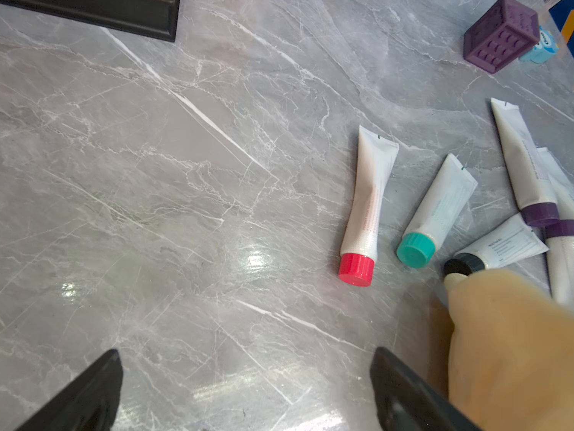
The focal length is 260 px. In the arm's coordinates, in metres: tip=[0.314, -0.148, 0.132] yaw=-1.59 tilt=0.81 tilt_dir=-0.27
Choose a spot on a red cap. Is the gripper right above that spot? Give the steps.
Red cap: at (356, 265)
Spot straight below the gripper: (214, 331)
Gap right in the image ≈ 0.114 m
Gap up in the image ≈ 0.049 m
Image right, in the arm's axes = (cos(yaw), sin(yaw)) = (cos(-1.59), sin(-1.59)) = (-0.019, -1.000)
Image up, in the arm's axes = (-sin(yaw), cos(yaw)) = (1.000, -0.019)
Move = gap right × image right + gap up × image up = 0.114 × (-0.019, -1.000) + 0.049 × (1.000, -0.019) = (0.047, -0.115) m
Target = tip + move = (0.314, -0.148) + (0.047, -0.115) = (0.361, -0.263) m
Length of the move = √(0.047² + (-0.115)²) = 0.124 m
Lined up (within 0.02 m)? 0.124 ≥ 0.02, so no
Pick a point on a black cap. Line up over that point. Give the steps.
Black cap: at (465, 263)
Spot straight below the gripper: (214, 331)
Gap right in the image ≈ 0.239 m
Gap up in the image ≈ 0.055 m
Image right, in the arm's axes = (cos(yaw), sin(yaw)) = (cos(-1.59), sin(-1.59)) = (-0.019, -1.000)
Image up, in the arm's axes = (-sin(yaw), cos(yaw)) = (1.000, -0.019)
Move = gap right × image right + gap up × image up = 0.239 × (-0.019, -1.000) + 0.055 × (1.000, -0.019) = (0.050, -0.240) m
Target = tip + move = (0.314, -0.148) + (0.050, -0.240) = (0.364, -0.388) m
Length of the move = √(0.050² + (-0.240)²) = 0.245 m
Lined up before moving (within 0.02 m)? 0.245 ≥ 0.02, so no
